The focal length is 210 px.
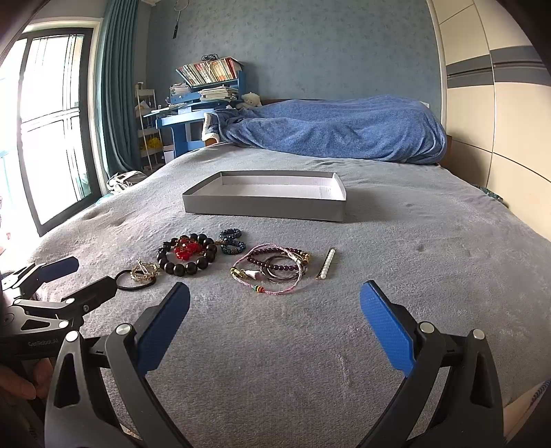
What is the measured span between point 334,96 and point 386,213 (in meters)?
1.656

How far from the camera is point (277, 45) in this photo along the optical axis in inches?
55.54

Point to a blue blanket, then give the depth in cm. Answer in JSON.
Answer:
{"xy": [337, 130], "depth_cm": 98.8}

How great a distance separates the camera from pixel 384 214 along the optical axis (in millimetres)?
357

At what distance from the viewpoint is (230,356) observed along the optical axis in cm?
13.6

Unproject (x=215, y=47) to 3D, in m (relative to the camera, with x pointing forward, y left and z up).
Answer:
(1.490, 0.566, 1.768)

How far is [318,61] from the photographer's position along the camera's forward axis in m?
1.420

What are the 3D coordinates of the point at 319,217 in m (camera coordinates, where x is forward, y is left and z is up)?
(0.335, -0.075, 0.013)

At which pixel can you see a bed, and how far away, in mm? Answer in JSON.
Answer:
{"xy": [396, 241], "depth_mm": 279}

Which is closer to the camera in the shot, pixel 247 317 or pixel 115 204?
pixel 247 317

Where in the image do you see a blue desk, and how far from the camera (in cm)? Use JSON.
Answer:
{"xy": [185, 120], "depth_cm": 150.8}

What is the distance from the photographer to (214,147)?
992 mm

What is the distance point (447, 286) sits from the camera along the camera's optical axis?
17.9 centimetres

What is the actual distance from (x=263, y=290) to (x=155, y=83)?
8.671 ft

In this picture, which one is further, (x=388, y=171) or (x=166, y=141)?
(x=166, y=141)

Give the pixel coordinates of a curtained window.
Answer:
(51, 113)

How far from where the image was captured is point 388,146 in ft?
2.856

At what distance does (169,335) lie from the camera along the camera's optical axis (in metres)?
0.079

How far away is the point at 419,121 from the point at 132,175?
2.094 metres

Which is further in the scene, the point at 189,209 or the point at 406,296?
the point at 189,209

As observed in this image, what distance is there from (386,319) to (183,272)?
0.214 metres
